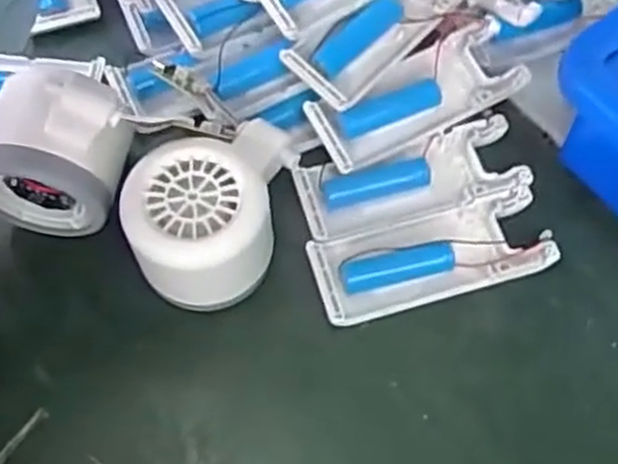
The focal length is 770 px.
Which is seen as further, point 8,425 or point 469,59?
point 469,59

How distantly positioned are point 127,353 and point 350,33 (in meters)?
0.175

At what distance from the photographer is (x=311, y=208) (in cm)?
35.3

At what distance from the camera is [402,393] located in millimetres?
323

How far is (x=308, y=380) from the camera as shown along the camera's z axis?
1.075 feet

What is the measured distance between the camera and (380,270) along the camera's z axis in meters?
0.336

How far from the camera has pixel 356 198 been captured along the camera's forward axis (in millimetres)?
356

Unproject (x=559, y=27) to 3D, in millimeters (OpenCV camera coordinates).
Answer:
(128, -104, 390)

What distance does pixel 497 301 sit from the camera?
34.0cm

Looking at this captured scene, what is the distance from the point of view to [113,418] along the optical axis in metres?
0.318

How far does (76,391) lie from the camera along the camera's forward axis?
32.4 centimetres

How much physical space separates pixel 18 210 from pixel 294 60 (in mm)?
139

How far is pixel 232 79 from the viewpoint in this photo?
0.367 m

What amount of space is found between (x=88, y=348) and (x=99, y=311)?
0.054 ft

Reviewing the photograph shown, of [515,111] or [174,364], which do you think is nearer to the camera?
[174,364]

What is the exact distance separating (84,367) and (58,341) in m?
0.017

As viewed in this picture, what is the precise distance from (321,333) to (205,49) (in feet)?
0.483

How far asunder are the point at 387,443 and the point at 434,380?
0.110ft

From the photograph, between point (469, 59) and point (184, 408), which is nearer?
point (184, 408)

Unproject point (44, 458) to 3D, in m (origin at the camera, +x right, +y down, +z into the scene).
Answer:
(-0.106, 0.091, 0.312)

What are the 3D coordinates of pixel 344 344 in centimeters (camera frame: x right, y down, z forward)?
(1.5, 4.9, 33.4)
